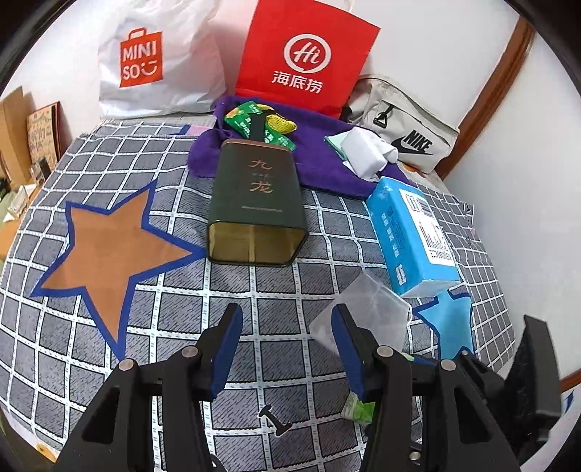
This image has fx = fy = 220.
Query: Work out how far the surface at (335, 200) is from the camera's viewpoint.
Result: Roughly 29.9 cm.
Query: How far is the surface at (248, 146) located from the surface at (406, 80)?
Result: Roughly 54.8 cm.
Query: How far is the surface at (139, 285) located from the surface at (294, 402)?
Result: Roughly 16.3 cm.
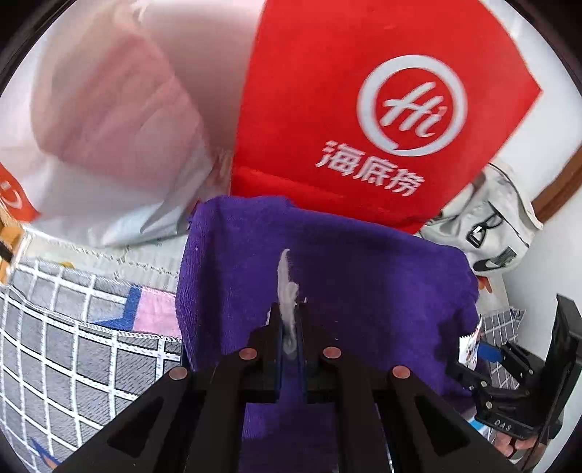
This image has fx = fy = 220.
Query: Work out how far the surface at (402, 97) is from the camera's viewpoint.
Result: Roughly 10.5 cm.
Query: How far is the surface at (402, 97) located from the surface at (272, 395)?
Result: Roughly 17.4 cm.
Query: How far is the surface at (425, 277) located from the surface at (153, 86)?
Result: Roughly 32.4 cm.
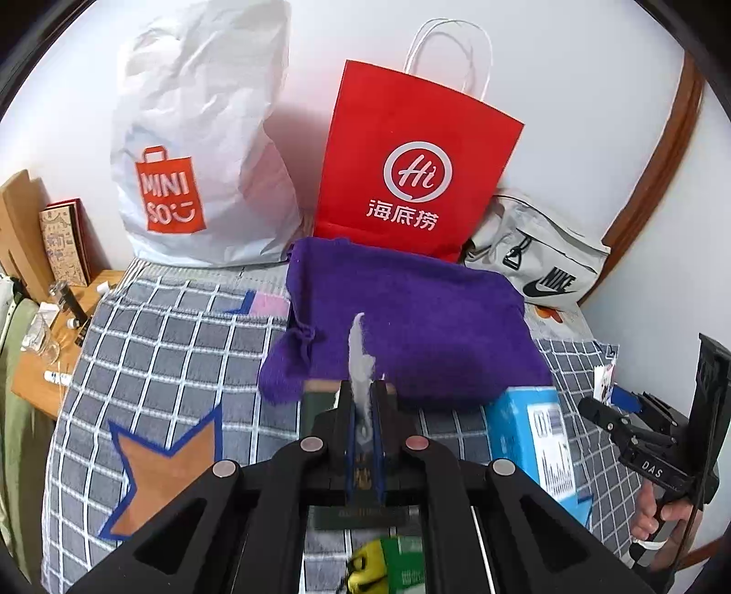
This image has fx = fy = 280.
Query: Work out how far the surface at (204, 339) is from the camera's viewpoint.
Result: Roughly 27.2 cm.
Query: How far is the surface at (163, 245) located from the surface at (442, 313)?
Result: Roughly 38.3 cm.
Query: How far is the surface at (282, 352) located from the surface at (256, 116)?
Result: Roughly 21.7 cm.
